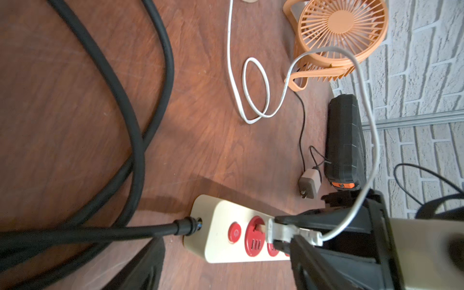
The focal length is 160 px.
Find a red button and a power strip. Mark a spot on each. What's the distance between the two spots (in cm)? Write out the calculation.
Red button: pixel (234, 230), depth: about 13.3 cm
Power strip: pixel (223, 243), depth: about 12.6 cm
Gap in the image plane: about 1.1 cm
Depth gap = 13.3 - 12.6 = 0.7 cm
Straight-line distance = sqrt(gap in the image plane^2 + depth gap^2) = sqrt(1.1^2 + 0.7^2) = 1.3 cm
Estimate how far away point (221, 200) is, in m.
0.129
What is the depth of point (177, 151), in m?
0.133
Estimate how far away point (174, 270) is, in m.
0.129
